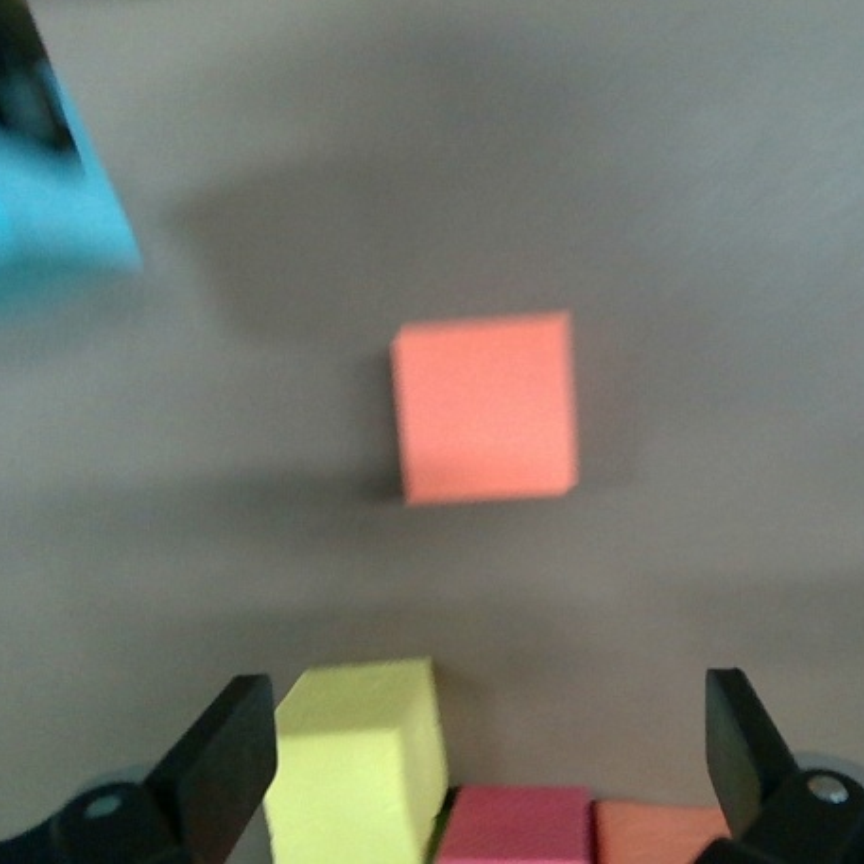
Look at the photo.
(1) If you number the objects in this photo along a horizontal line so that the red block at x=501, y=825 gets a smaller number than the yellow block at x=358, y=789, do you start counting from the right or left?
Solution: right
(2) Which word wrongly describes where the yellow block at x=358, y=789 is relative to the red block at x=501, y=825, left or right?
Solution: right
(3) If the image is read out row by row starting from the top, is the red block at x=501, y=825 reached before the orange block at x=484, y=386?
Solution: no
